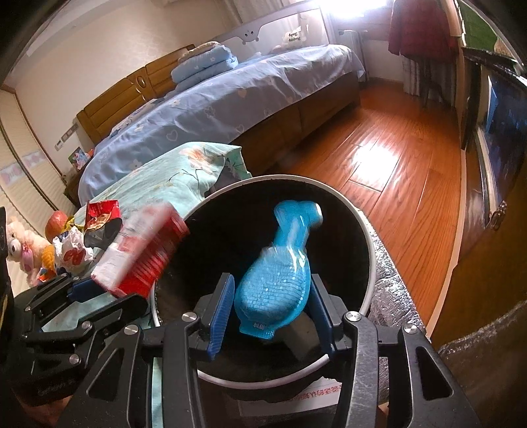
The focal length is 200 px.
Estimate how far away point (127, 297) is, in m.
0.101
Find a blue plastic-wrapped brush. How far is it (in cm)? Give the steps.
Pixel: (280, 277)
Endpoints: (257, 257), (310, 283)
Size in pixels = √((310 − 257)² + (283 − 257)²) = 59 px
Real size ≈ 3.5 cm
Depth = focal length × real size ÷ size in pixels = 200 × 3.5 ÷ 59 = 11.9 cm
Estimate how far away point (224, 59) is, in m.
1.193
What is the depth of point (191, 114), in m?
0.552
